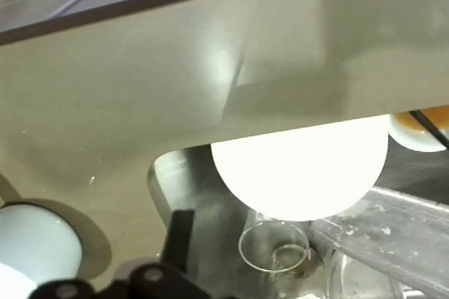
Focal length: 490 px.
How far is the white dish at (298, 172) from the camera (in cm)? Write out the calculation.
Real size ≈ 15.0 cm
Edges: (228, 187), (384, 161)
Apparent size = sqrt((384 - 228)^2 + (187 - 161)^2) = 158 px
Depth = focal length * real size / apparent size = 490 * 15.0 / 158 = 46.5 cm
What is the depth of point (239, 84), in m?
0.298
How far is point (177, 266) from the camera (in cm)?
12.6
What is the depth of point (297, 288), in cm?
64.7
